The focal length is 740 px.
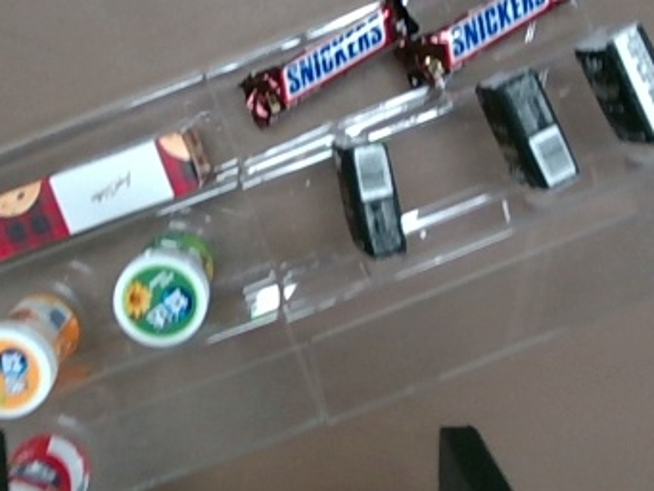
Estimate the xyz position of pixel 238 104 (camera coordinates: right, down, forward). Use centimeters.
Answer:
(-7.0, -11.1, 57.3)

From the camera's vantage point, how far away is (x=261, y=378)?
61.5cm

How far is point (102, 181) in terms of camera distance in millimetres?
472

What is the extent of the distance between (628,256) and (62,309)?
444 millimetres

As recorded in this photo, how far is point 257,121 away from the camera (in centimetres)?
54.3

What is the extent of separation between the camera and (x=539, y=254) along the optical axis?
2.018 feet

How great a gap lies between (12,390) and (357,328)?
10.88 inches

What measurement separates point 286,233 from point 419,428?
0.655 feet

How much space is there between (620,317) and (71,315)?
0.437m

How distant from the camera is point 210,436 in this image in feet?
2.040

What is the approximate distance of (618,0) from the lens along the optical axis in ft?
1.904

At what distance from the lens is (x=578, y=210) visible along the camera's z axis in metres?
0.607

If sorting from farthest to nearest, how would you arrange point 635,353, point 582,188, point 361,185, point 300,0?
point 635,353
point 582,188
point 300,0
point 361,185

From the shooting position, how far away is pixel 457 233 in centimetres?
60.6

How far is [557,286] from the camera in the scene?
24.48 inches

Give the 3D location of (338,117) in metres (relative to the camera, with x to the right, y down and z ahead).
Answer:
(0.009, -0.101, 0.578)

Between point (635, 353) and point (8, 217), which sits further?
point (635, 353)

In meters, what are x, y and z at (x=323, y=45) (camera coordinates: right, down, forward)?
(-0.003, -0.145, 0.526)

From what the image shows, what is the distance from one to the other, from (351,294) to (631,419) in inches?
10.28

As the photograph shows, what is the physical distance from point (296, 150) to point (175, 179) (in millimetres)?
132

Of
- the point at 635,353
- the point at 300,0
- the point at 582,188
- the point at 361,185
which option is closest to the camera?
the point at 361,185

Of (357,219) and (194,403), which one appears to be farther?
(194,403)

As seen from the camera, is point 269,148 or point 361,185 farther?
point 269,148
